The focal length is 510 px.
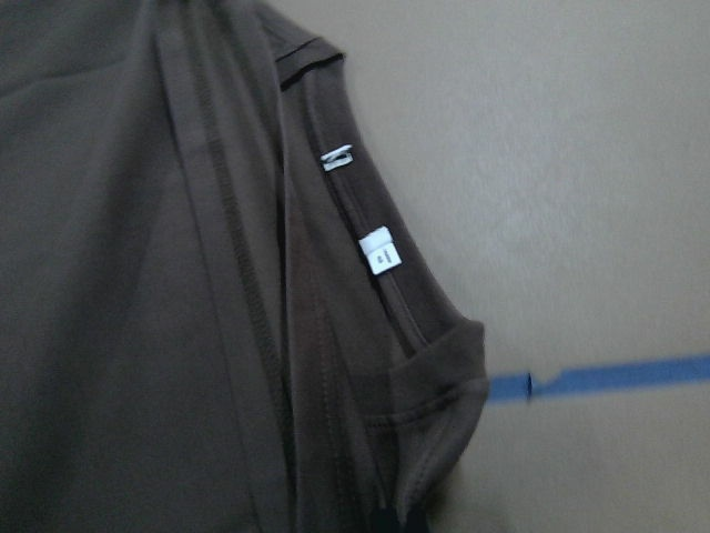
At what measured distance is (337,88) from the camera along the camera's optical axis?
0.263m

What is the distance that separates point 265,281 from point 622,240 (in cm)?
15.3

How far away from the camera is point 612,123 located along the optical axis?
24.0 centimetres

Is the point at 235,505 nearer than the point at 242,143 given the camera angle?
Yes

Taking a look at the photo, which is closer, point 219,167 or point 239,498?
point 239,498

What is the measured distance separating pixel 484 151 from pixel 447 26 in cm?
8.7

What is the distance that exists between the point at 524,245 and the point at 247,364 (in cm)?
12.8

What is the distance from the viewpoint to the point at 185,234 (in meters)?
0.252

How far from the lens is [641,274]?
206 mm

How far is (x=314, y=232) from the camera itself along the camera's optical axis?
0.232 meters

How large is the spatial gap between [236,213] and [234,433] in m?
0.099

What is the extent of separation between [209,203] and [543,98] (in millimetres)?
171

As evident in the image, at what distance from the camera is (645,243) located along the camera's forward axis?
21.2 centimetres

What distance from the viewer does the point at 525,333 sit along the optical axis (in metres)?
0.201

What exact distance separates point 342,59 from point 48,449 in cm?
23.3

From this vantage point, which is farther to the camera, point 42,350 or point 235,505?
point 42,350

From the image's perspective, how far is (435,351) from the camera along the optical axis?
0.662 feet

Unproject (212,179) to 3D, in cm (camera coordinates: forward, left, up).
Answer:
(25.3, 7.1, 4.2)

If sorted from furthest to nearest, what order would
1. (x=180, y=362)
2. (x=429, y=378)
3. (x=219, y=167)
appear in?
1. (x=219, y=167)
2. (x=180, y=362)
3. (x=429, y=378)

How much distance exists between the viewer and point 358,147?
247 mm

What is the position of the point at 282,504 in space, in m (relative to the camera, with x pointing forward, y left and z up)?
(0.193, 0.028, -0.090)

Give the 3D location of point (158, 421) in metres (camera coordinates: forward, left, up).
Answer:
(0.222, 0.086, -0.068)

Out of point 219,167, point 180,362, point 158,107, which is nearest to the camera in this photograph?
point 180,362
